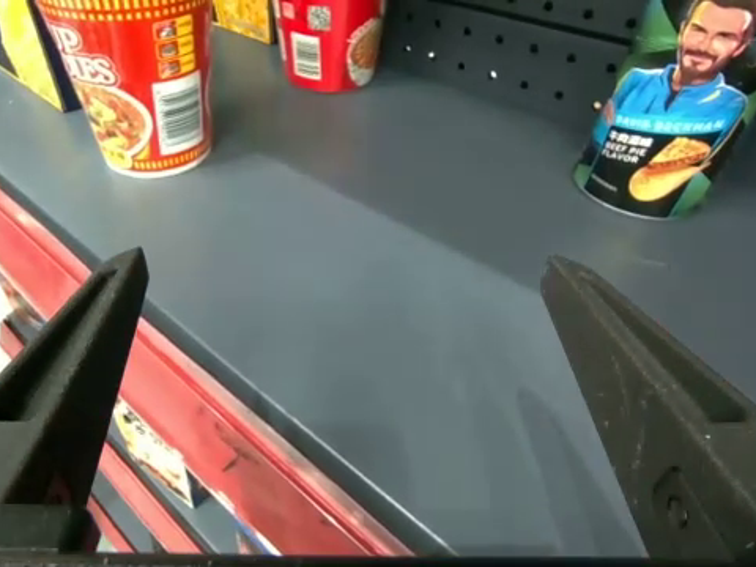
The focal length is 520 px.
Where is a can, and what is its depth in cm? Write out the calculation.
Location: (703, 65)
Edge pixels: (622, 67), (750, 123)
Span in pixels = sqrt((750 - 622)^2 + (123 - 67)^2) = 140 px
Physical span ≈ 6.5 cm
Distance from the camera = focal length * physical span / span in pixels = 520 * 6.5 / 140 = 24.1 cm
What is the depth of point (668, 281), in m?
0.259
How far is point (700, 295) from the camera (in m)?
0.253
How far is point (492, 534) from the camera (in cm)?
17.2
